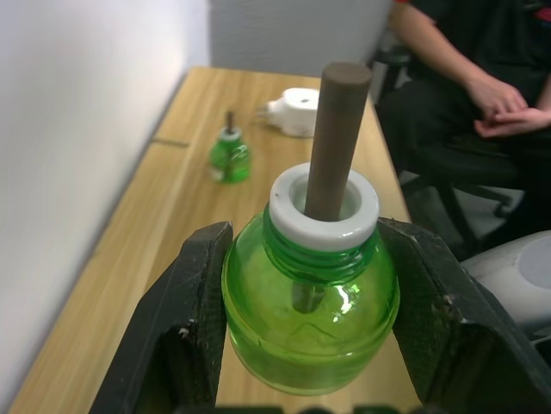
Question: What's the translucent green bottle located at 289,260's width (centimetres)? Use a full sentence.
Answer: In reality, the translucent green bottle located at 289,260 is 3.8 centimetres wide.

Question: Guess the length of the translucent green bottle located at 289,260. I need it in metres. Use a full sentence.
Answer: The object referred to as the translucent green bottle located at 289,260 is roughly 0.054 metres long.

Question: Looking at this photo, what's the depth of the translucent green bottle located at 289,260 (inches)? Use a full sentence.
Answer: From the viewpoint of this photo, the translucent green bottle located at 289,260 is 2.7 inches away.

